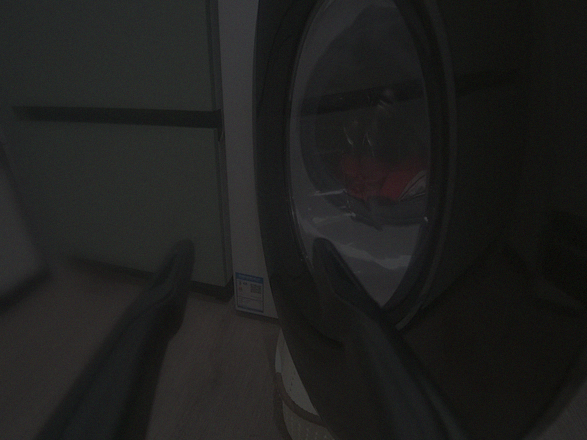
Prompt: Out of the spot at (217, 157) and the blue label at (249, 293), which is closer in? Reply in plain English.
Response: The spot at (217, 157) and the blue label at (249, 293) differ in depth, and the closer of them is the spot at (217, 157).

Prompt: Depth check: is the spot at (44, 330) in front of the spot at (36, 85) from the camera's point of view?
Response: Nope

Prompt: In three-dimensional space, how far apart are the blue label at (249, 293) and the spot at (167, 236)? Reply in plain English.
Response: The 3D distance between the blue label at (249, 293) and the spot at (167, 236) comes to 24.7 cm.

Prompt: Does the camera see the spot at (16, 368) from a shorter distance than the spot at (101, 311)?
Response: Yep

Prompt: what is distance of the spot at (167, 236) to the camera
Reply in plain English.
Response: Looking through the camera, the spot at (167, 236) is about 71.1 cm away.

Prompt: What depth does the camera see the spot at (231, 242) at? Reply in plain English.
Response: The spot at (231, 242) appears at a camera distance of 68.9 cm.

